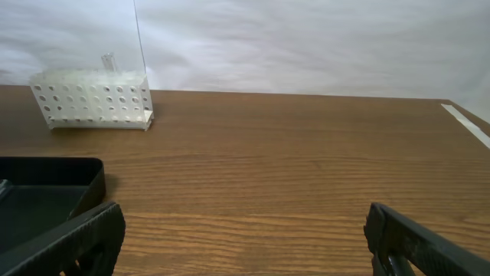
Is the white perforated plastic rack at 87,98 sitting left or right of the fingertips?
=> left
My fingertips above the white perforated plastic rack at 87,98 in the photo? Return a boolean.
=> false
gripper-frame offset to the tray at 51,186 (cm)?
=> left by 26.1; down by 13.8; forward by 18.5
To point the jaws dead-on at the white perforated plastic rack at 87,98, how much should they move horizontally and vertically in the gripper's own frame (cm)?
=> left by 27.7; down by 6.7
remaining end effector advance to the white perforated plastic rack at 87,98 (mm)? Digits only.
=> 336
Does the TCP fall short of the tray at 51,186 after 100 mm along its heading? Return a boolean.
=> true
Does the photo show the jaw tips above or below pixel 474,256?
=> above
